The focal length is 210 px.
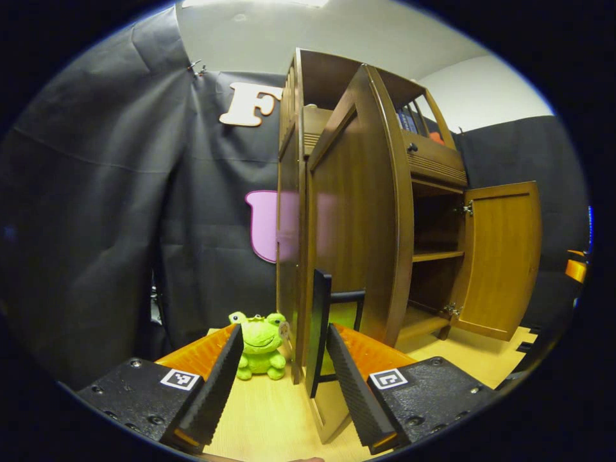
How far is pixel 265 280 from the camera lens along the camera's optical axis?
0.689m

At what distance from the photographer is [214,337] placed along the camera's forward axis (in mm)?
105

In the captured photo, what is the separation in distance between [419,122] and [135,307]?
1.155m

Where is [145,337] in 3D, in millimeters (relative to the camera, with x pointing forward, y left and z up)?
(362, 441, -343)

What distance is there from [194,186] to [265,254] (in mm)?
359

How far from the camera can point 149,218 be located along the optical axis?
38.2 centimetres

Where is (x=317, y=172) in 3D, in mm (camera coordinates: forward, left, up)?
(311, -17, 103)

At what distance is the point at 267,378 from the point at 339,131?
0.576 meters

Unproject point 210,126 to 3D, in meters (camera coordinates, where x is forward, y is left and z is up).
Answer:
(0.606, 0.346, 0.445)

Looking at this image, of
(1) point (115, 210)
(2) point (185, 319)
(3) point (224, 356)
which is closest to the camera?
(3) point (224, 356)

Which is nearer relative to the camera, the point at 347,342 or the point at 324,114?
the point at 347,342

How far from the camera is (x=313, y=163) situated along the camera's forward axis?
31.6 cm

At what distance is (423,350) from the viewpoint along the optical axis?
1.532 feet

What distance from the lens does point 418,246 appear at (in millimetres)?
694

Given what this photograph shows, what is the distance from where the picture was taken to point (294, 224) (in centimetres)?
38.8

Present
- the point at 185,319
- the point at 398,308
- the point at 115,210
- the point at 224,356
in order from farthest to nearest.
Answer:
the point at 185,319 → the point at 115,210 → the point at 398,308 → the point at 224,356

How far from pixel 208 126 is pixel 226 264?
0.577 m

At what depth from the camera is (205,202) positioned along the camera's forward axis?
0.607 m

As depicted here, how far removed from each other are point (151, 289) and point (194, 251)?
0.678 ft

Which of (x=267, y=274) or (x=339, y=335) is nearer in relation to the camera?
(x=339, y=335)

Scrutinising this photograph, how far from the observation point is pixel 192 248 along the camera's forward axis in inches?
22.76

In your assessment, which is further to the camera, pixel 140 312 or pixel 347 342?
pixel 140 312

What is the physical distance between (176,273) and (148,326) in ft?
0.710
